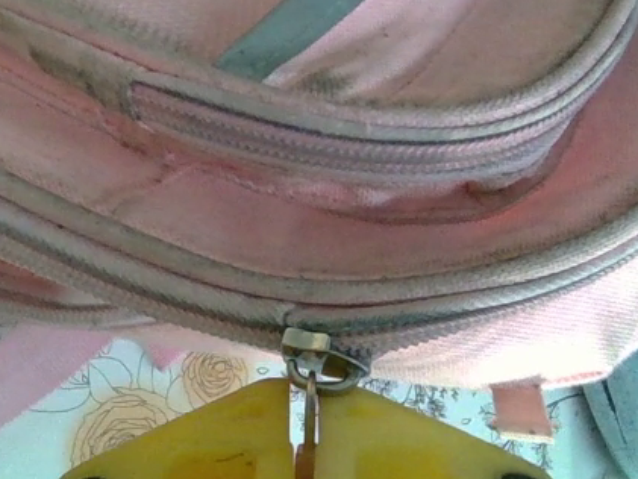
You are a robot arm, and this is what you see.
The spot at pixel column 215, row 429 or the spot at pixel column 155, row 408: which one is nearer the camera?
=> The spot at pixel column 215, row 429
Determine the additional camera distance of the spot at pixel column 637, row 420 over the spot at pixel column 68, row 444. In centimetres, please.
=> Around 11.1 centimeters
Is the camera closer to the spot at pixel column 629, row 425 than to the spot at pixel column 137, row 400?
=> Nope
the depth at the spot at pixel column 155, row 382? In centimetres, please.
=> Around 22.4 centimeters
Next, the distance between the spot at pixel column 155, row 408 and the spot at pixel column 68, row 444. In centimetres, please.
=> Around 3.1 centimeters
